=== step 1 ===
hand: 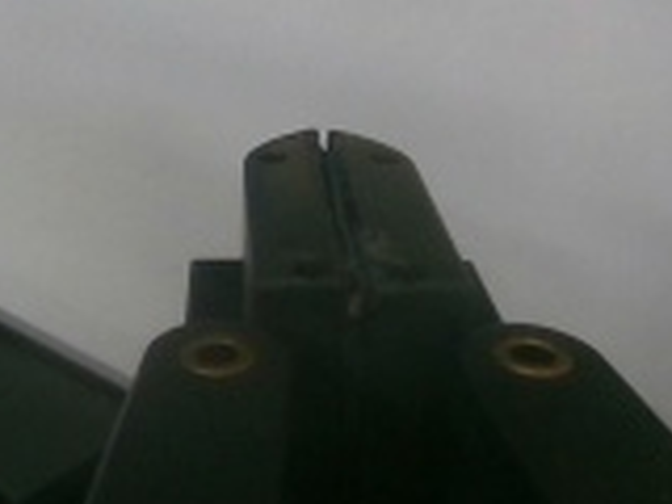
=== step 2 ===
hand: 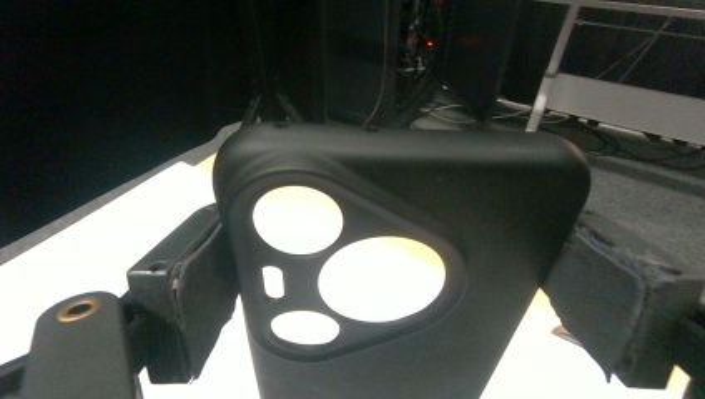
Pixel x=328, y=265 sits 8.1 cm from the camera.
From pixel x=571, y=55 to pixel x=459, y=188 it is 177.1 cm.
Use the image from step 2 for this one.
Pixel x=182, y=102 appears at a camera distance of 130.0 cm.
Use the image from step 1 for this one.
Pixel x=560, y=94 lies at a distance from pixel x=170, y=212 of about 9.1 cm.
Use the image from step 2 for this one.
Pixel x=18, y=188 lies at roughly 101.1 cm from the camera.
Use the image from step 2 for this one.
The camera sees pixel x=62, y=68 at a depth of 97.1 cm.
